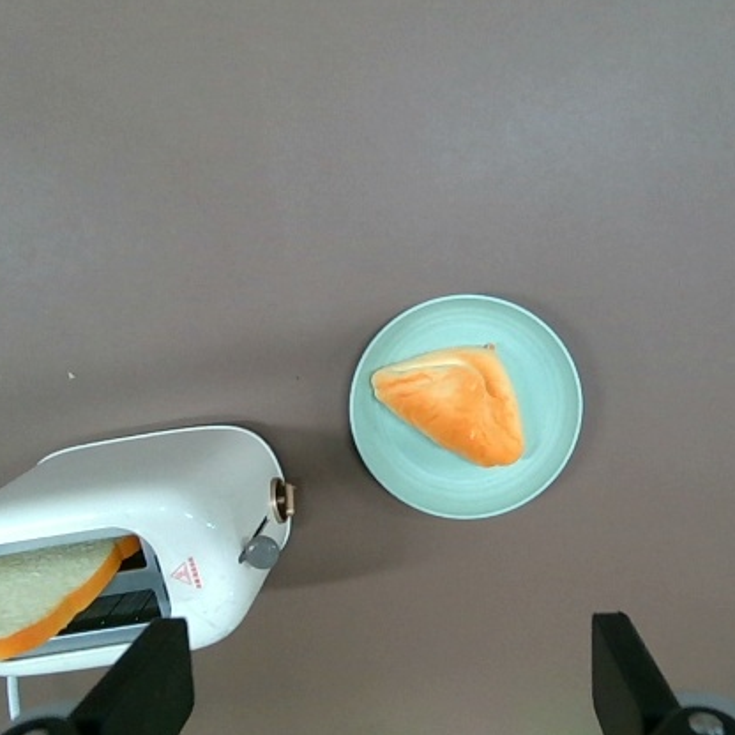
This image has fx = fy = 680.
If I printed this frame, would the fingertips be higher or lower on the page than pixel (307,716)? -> Higher.
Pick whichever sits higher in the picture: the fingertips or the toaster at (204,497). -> The toaster at (204,497).
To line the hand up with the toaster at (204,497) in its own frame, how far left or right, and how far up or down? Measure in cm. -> Left 15.8 cm, down 7.3 cm.
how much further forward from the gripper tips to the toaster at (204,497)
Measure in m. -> 0.316 m.
